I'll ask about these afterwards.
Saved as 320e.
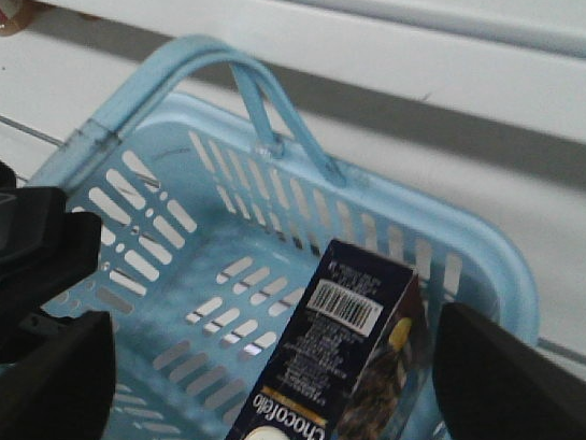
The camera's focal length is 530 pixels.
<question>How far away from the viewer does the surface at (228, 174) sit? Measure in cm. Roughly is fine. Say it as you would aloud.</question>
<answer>thirty-seven centimetres</answer>
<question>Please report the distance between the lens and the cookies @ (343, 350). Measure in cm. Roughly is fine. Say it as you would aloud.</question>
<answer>twenty-three centimetres</answer>
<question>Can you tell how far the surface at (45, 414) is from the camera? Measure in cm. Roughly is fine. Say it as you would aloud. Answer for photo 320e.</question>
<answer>nine centimetres</answer>
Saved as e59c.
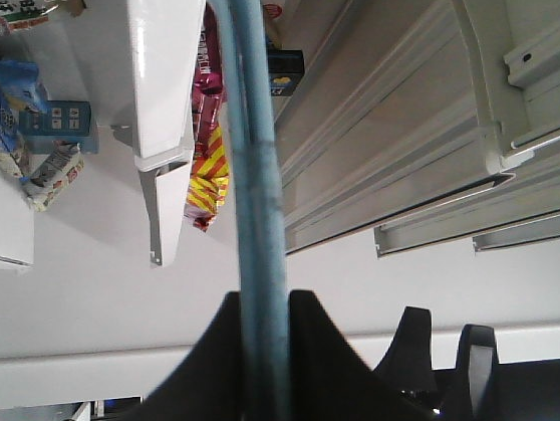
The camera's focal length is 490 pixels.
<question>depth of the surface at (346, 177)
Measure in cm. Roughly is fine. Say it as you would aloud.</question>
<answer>eighty centimetres</answer>
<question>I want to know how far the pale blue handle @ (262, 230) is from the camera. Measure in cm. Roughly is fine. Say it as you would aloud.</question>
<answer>ten centimetres</answer>
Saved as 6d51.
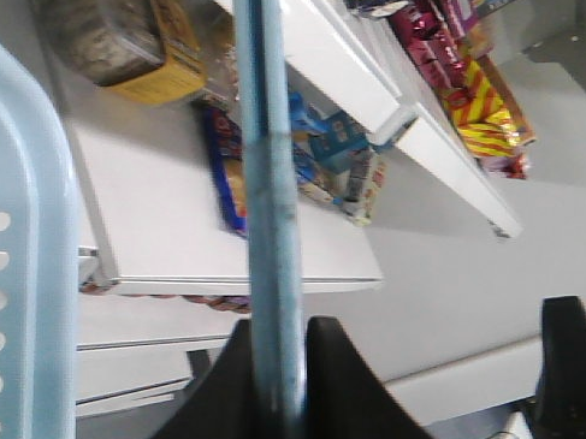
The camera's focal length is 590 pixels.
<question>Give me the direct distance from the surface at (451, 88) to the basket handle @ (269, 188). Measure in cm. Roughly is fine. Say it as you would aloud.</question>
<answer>sixty centimetres</answer>
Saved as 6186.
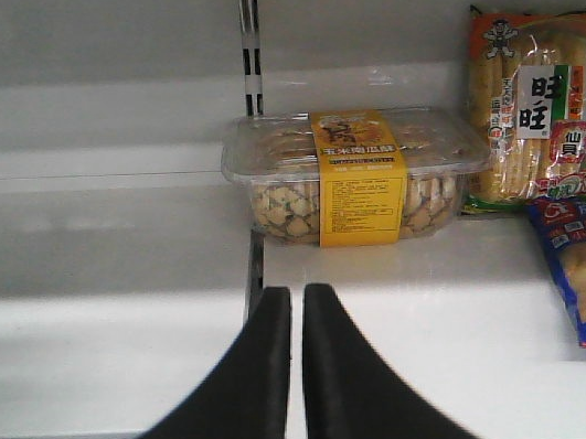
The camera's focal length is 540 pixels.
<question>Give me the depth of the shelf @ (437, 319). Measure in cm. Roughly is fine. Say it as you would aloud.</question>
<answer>forty-two centimetres</answer>
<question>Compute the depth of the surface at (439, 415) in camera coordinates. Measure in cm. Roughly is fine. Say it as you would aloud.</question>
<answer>seven centimetres</answer>
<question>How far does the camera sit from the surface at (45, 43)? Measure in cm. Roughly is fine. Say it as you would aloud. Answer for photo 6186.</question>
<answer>fifty-seven centimetres</answer>
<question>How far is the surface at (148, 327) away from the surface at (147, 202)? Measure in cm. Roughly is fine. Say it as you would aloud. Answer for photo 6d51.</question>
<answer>forty-three centimetres</answer>
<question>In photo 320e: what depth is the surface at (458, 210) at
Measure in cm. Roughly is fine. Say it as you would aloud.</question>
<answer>twenty-five centimetres</answer>
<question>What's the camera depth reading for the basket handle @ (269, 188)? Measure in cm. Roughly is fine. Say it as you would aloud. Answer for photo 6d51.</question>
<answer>ten centimetres</answer>
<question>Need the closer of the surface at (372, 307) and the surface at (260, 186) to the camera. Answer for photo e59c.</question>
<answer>the surface at (260, 186)</answer>
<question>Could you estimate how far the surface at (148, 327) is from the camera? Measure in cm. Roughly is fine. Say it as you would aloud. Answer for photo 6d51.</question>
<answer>ninety-nine centimetres</answer>
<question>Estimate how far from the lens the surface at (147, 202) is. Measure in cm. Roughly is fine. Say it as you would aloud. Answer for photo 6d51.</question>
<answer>sixty-two centimetres</answer>
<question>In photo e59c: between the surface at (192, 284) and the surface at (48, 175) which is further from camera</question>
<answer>the surface at (192, 284)</answer>
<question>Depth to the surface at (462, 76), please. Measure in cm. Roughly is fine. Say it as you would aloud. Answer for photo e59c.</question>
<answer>fifty centimetres</answer>
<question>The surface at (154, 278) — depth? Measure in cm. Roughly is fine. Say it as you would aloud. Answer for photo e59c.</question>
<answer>one hundred thirty-four centimetres</answer>
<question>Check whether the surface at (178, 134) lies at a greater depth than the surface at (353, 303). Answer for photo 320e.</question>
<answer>yep</answer>
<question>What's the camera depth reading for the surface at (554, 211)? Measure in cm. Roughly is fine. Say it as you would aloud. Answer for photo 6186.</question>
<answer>fifty centimetres</answer>
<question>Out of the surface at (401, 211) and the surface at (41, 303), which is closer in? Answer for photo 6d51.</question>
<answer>the surface at (41, 303)</answer>
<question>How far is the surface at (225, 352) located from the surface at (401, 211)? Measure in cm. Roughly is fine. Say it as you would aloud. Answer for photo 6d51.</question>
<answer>one hundred forty-four centimetres</answer>
